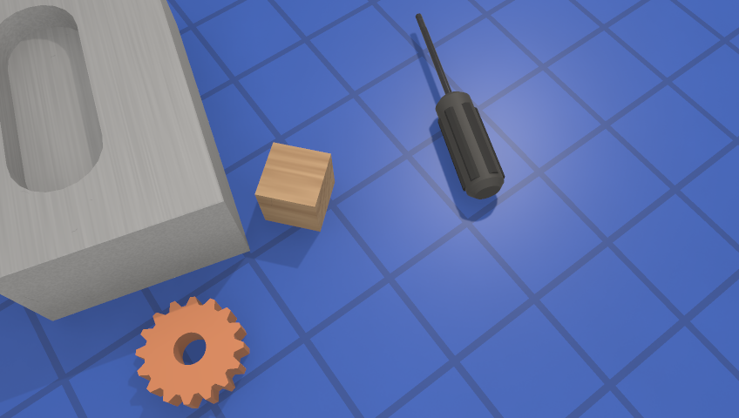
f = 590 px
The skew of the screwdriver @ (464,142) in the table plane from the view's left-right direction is 75 deg.
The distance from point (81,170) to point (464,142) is 169 mm.
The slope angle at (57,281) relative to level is 90 deg.
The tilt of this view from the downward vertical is 25 deg.
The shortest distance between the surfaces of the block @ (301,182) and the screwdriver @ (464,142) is 57 mm.
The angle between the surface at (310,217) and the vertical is 0 deg.
